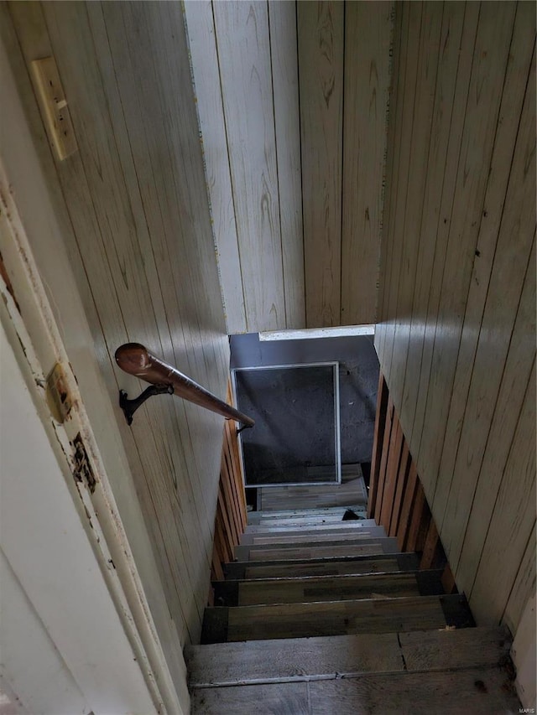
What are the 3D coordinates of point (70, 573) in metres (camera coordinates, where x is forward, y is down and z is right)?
(0.75, 0.36, -0.33)

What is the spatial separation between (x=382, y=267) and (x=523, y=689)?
1.90 m

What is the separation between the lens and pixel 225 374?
295cm

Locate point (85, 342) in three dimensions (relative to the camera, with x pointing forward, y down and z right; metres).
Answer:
(0.67, -0.02, -0.27)

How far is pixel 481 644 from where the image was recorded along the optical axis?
3.87ft

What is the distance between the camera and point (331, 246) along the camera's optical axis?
245 cm

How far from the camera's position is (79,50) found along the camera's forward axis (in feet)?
2.44

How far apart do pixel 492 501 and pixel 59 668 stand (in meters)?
1.09

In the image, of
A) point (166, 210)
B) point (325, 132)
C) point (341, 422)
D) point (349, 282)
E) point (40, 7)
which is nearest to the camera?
point (40, 7)

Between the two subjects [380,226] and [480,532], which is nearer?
[480,532]

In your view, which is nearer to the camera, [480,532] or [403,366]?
[480,532]

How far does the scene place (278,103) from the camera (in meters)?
2.01

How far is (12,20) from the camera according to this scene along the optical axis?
0.53m

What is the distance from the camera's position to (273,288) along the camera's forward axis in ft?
8.64

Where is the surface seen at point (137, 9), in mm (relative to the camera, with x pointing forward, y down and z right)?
(1134, -878, -331)

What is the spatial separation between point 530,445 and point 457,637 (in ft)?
2.04

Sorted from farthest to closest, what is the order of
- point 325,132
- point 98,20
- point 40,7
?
point 325,132 > point 98,20 > point 40,7

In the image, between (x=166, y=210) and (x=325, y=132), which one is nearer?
(x=166, y=210)

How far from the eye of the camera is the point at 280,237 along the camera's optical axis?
243cm

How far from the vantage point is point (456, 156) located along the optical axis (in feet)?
4.09

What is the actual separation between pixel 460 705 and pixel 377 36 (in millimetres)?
2264

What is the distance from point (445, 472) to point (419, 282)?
2.33 ft

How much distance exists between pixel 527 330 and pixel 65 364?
2.91 ft
